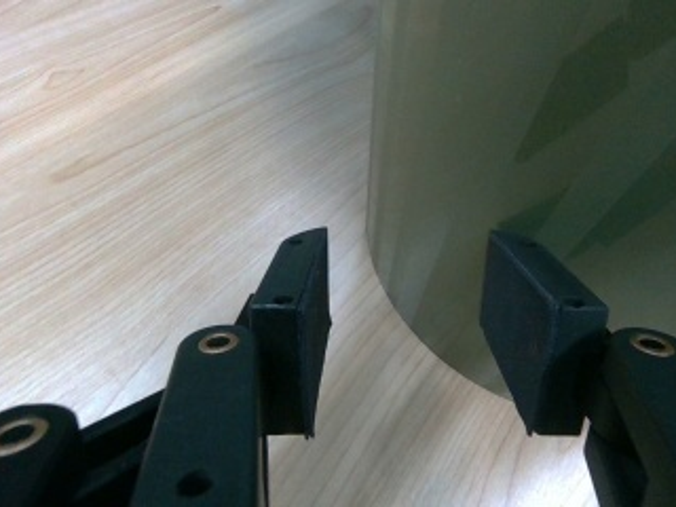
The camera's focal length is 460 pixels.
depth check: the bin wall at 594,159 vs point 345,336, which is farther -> point 345,336
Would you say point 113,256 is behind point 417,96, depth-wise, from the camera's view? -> yes
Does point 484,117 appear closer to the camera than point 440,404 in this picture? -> yes
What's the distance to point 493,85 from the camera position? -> 9.3 cm
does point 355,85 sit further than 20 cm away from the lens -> yes
